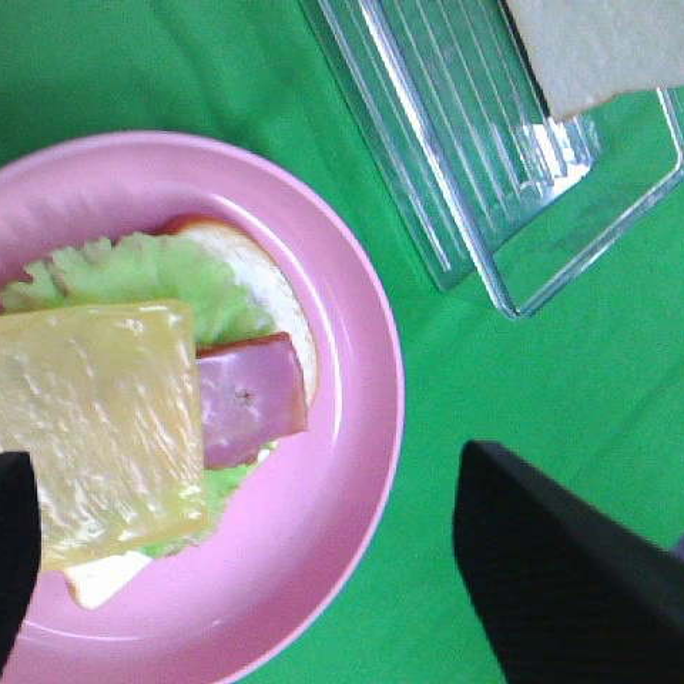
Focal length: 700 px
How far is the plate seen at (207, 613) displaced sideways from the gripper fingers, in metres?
0.013 m left

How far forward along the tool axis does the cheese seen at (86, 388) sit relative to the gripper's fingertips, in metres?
approx. 0.112 m

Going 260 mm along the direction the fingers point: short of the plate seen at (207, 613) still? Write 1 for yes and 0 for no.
0

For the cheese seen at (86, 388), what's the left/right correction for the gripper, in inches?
2.0 in left

